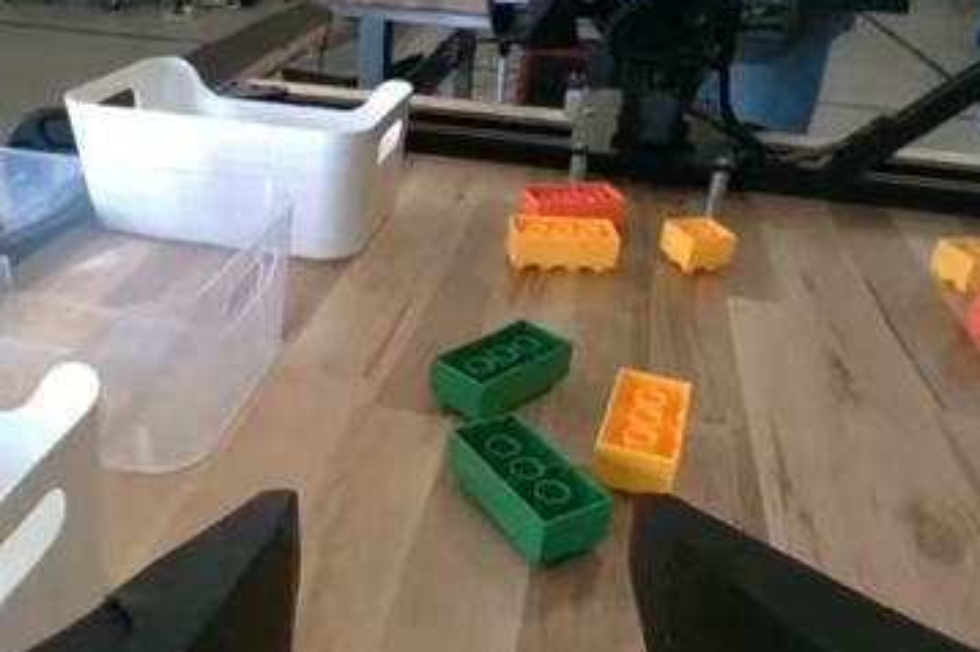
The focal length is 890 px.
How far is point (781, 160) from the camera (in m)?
0.672
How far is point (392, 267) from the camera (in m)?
0.539
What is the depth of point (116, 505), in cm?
34.1
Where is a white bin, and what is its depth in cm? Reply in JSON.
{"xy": [324, 152], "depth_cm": 50.1}
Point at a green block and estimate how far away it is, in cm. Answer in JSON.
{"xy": [548, 508], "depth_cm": 31.9}
